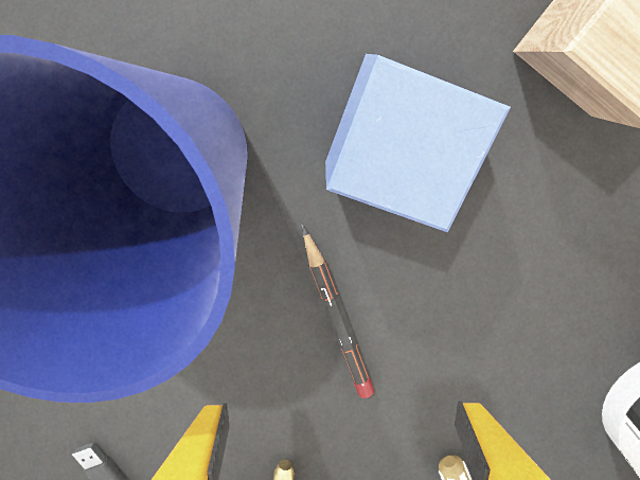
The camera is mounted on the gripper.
- Looking at this photo, what's the depth of the pencil at pixel (338, 318)? Tell me briefly.
- 21.7 cm, roughly.
- Looking at this photo, what's the depth of the block at pixel (411, 142)? Tell me briefly.
- 15.0 cm, roughly.
- Looking at this photo, what's the depth of the plug at pixel (283, 477)? Tell me briefly.
- 25.2 cm, roughly.
- Looking at this photo, what's the depth of the point at (498, 367)? Tell me briefly.
- 23.7 cm, roughly.
- Looking at this photo, what's the depth of the cube at pixel (599, 49)? Tell me briefly.
- 14.1 cm, roughly.
- Looking at this photo, what's the depth of the point at (403, 338)? Tell me briefly.
- 23.1 cm, roughly.
